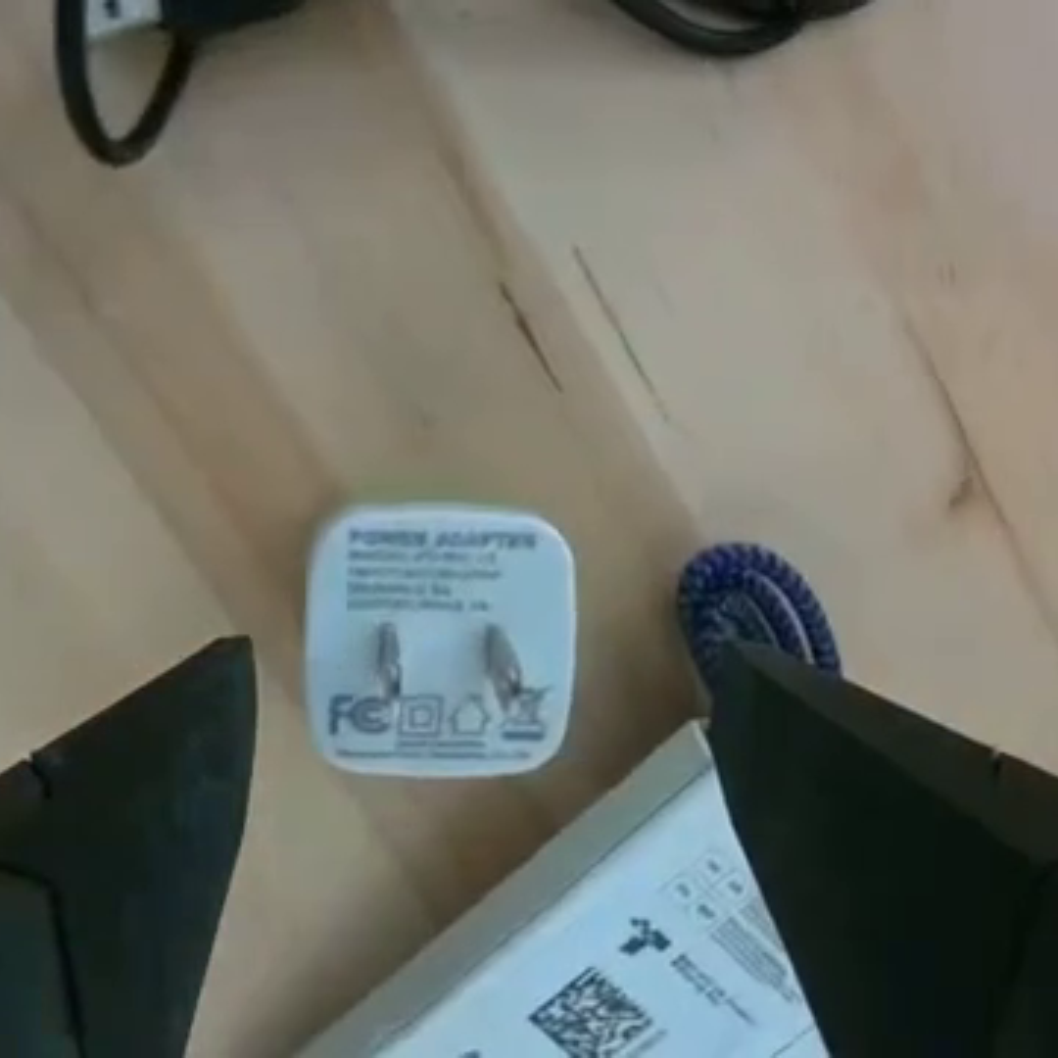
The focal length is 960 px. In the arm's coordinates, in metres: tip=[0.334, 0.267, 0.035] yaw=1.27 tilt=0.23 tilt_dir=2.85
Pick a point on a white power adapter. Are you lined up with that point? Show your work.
White power adapter: at (442, 639)
Going straight down, the gripper lands at: (487, 630)
Offset right in the picture ≈ -0.006 m
Offset up in the picture ≈ -0.001 m
Picture right, in the arm's axes = (cos(yaw), sin(yaw)) = (cos(1.27), sin(1.27)) = (0.296, 0.955)
Picture up, in the arm's axes = (-sin(yaw), cos(yaw)) = (-0.955, 0.296)
Move = offset right * picture right + offset up * picture up = -0.006 * (0.296, 0.955) + (-0.001) * (-0.955, 0.296) = (-0.001, -0.006) m
Goal = tip + move = (0.334, 0.267) + (-0.001, -0.006) = (0.333, 0.261) m
Distance to move = sqrt((-0.001)^2 + (-0.006)^2) = 0.006 m
Lined up (within 0.02 m)? 0.006 < 0.02, so yes
